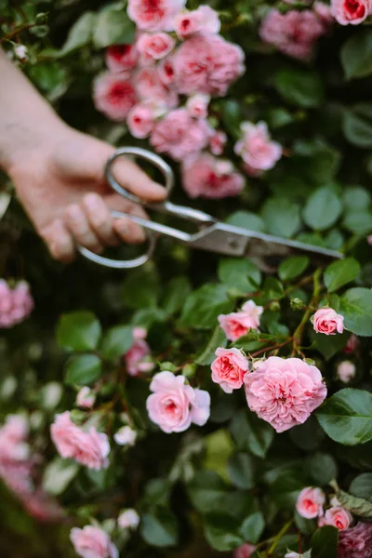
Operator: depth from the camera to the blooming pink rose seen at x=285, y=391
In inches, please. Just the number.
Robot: 20.2
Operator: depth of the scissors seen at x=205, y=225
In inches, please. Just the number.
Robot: 25.6
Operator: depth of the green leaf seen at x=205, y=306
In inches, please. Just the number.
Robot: 24.1
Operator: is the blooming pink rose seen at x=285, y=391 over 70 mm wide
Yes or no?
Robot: No.
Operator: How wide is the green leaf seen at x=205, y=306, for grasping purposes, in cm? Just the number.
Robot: 2.8
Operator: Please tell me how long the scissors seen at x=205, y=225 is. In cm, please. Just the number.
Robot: 19.0
